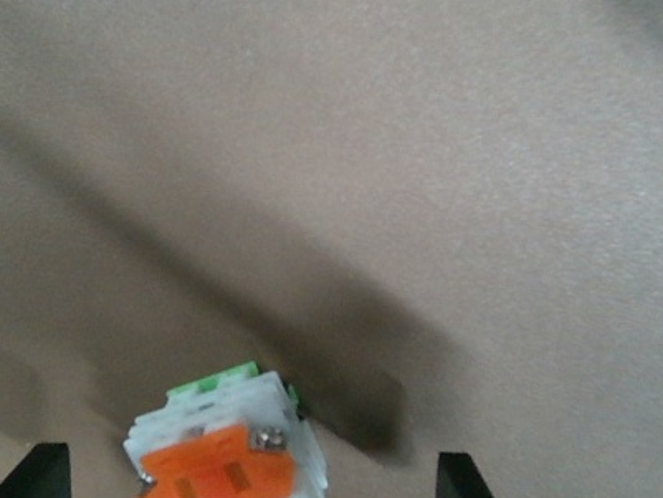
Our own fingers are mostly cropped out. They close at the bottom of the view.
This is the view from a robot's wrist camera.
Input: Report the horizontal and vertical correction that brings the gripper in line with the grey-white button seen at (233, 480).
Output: 0.2 centimetres to the left, then 1.7 centimetres up.
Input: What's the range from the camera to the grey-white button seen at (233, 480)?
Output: 13.2 centimetres.
